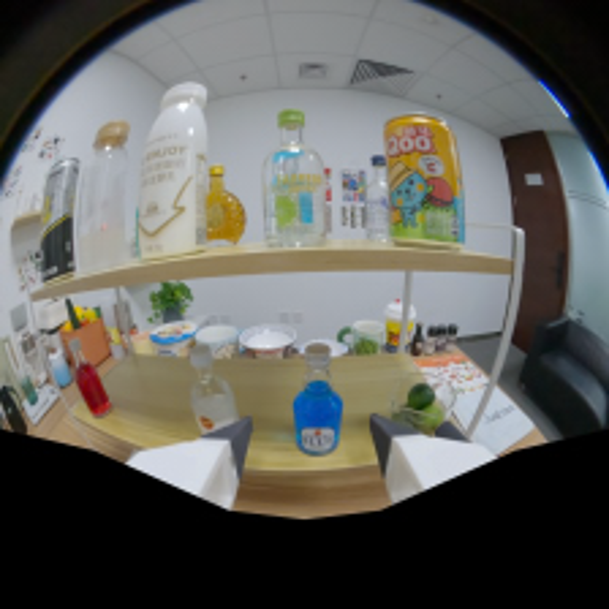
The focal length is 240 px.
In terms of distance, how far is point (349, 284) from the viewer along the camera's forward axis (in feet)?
6.597

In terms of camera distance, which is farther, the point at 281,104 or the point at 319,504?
the point at 281,104

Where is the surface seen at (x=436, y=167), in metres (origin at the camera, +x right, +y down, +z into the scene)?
(0.078, -0.082, 0.106)

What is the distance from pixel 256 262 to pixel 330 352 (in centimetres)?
8.5

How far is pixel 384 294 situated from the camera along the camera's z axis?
2043 millimetres

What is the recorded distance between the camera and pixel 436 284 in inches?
79.84

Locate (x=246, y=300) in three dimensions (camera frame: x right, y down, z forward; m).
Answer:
(-0.516, -0.050, 2.049)

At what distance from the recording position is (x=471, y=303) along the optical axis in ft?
6.870

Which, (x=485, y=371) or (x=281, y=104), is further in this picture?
(x=485, y=371)

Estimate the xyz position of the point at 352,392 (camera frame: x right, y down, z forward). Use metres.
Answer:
(0.056, 0.102, 0.263)

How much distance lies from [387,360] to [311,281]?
169.8 cm

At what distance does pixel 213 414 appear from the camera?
164 millimetres

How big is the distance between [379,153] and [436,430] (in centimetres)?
214.7

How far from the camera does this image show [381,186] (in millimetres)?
214

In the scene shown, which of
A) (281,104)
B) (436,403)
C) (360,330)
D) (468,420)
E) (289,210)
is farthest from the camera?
(281,104)

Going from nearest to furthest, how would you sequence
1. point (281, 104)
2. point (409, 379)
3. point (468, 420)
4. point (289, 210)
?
1. point (289, 210)
2. point (409, 379)
3. point (468, 420)
4. point (281, 104)

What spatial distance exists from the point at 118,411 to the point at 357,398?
298 mm

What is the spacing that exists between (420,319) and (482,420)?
1979 mm

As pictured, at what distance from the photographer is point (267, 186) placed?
127mm

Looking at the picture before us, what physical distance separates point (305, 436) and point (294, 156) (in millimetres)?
199

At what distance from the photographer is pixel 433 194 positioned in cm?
11.2

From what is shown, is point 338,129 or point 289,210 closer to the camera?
point 289,210

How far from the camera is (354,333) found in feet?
2.028
